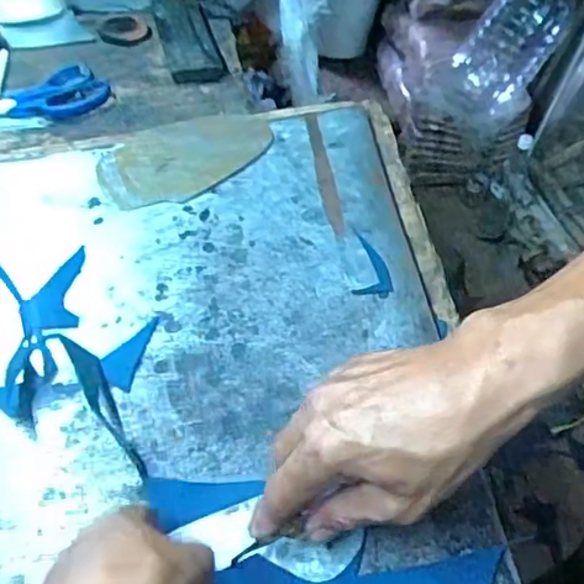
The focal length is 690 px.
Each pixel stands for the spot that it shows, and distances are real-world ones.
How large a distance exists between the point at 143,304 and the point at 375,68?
2040 millimetres

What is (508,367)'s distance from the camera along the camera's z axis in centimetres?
29.8

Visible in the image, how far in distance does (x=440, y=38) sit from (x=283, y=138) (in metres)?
1.549

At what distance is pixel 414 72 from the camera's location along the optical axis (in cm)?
200.7

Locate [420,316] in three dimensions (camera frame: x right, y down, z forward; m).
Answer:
(0.088, 0.017, 0.474)

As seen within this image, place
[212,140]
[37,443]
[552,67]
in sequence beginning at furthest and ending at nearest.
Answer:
[552,67] > [212,140] > [37,443]

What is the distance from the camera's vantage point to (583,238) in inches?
68.77

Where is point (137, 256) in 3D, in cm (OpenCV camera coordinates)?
(-11.5, -2.7, 52.5)

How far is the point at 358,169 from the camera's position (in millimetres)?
570

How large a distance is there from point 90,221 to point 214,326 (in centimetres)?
14.8

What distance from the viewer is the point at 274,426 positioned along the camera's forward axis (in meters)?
0.433

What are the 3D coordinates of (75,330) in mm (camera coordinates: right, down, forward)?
(-148, 26, 481)

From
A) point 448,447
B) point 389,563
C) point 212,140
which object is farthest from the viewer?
point 212,140

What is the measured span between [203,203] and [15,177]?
16.5 centimetres

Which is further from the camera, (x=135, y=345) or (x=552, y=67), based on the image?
(x=552, y=67)

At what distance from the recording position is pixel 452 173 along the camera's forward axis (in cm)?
184.4

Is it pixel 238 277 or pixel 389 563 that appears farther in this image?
pixel 238 277

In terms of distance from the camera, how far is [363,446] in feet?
0.994

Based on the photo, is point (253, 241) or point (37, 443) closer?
point (37, 443)

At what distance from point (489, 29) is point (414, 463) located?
1.621 m

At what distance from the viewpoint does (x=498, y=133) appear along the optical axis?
177.7 cm

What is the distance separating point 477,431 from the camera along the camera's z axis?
0.293 metres

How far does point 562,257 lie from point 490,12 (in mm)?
625
